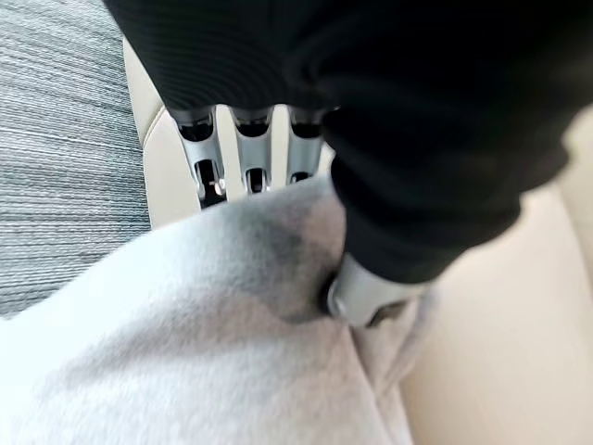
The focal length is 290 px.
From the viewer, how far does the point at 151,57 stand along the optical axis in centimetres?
6.6

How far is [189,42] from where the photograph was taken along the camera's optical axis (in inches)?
2.39

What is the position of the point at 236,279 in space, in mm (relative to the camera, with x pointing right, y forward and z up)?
(-23, 102, -14)

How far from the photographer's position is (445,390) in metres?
0.16

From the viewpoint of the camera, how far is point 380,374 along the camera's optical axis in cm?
11.1

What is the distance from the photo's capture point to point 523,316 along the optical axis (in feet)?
0.71

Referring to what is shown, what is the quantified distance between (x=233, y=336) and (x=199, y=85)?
0.08 meters

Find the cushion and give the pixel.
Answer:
(185,352)

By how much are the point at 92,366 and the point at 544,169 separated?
0.12m

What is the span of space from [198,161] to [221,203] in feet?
0.07

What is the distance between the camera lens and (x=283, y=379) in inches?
3.94

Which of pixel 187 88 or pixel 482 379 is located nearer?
pixel 187 88

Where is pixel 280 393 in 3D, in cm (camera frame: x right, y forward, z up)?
(-0.7, 9.9, -5.3)

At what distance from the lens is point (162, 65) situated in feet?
0.23

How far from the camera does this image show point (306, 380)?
10.2 cm

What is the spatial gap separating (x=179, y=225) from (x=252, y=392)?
0.06 metres

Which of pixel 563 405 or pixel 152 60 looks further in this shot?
pixel 563 405
